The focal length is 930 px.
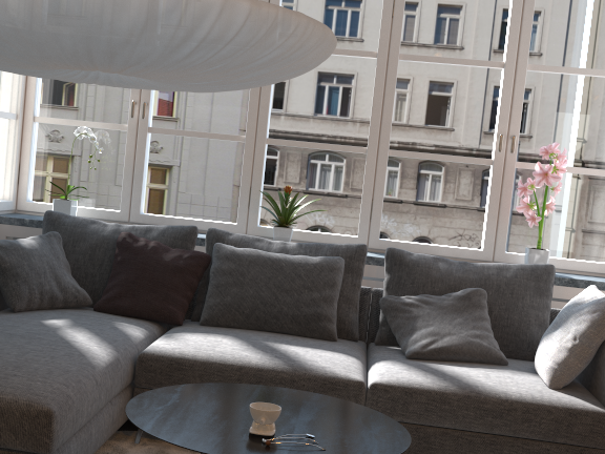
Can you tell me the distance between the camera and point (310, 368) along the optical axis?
3825mm

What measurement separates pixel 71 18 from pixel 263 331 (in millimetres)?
2391

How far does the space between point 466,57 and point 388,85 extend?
5456 cm

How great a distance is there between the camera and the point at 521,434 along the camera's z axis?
3.72 meters

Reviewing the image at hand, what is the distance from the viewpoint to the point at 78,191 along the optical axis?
6321cm

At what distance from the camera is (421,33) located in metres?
58.9

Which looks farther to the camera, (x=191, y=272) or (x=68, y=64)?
(x=191, y=272)

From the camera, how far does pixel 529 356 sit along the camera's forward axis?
448 centimetres

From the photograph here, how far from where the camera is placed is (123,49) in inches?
95.9

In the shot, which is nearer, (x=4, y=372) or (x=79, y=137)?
(x=4, y=372)

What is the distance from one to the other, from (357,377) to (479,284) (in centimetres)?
104

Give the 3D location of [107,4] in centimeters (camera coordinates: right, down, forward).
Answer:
(-48, -55, 226)

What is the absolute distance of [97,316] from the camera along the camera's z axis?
4.31 metres

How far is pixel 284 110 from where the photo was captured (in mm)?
61481

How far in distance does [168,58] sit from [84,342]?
1625mm

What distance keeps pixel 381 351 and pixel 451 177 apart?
54.7 meters

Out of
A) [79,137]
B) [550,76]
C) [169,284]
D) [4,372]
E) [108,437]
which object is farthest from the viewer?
[550,76]

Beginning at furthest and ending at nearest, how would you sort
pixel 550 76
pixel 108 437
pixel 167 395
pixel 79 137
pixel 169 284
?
pixel 550 76
pixel 79 137
pixel 169 284
pixel 108 437
pixel 167 395

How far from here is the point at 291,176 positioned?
2413 inches

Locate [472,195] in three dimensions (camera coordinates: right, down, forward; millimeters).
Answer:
(10320, -1889, 57710)

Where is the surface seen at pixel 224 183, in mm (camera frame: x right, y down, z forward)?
(-5194, -2885, 61307)

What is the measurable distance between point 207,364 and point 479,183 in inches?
2167

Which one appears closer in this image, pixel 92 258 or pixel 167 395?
pixel 167 395
